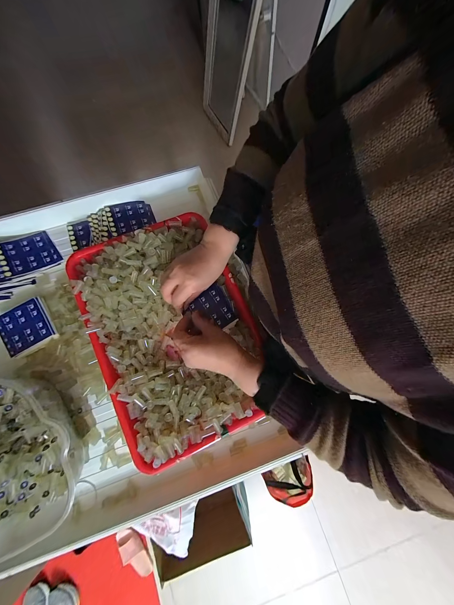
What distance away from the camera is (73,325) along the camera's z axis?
1.208 ft

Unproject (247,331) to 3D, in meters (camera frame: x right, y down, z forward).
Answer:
(0.036, 0.052, 0.375)

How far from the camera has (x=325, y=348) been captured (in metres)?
0.19

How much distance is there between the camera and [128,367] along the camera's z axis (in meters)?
0.36

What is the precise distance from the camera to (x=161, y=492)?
355mm

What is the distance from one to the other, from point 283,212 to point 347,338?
13.3 cm

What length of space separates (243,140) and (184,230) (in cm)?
148.5

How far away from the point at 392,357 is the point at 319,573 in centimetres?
174.4

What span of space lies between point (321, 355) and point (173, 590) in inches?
69.56

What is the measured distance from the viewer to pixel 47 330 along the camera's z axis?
1.235 ft

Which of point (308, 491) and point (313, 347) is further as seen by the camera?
point (308, 491)

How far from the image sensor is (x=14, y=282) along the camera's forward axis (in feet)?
1.27

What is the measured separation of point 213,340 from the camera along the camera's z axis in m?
0.32

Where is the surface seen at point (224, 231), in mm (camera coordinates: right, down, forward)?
(-5, -111, 331)

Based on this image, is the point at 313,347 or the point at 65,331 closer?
the point at 313,347

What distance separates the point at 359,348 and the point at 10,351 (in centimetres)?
53.3

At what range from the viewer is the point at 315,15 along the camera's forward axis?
1.05m

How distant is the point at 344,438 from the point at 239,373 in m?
0.14

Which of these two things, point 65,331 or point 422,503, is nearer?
point 422,503

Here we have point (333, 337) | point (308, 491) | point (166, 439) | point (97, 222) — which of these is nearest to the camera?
point (333, 337)

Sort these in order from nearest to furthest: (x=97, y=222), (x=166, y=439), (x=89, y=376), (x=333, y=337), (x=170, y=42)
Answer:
(x=333, y=337), (x=166, y=439), (x=89, y=376), (x=97, y=222), (x=170, y=42)

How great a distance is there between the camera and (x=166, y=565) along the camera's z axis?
822 millimetres

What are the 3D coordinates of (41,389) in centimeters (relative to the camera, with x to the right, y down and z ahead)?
(-28.9, 13.5, 32.8)
